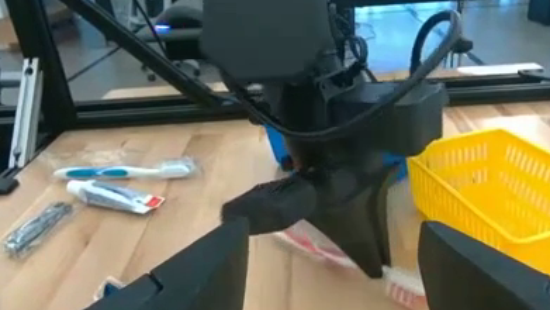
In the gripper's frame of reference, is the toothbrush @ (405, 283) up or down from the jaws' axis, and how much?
14.9 centimeters down
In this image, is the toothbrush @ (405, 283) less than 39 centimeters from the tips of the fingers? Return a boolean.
True
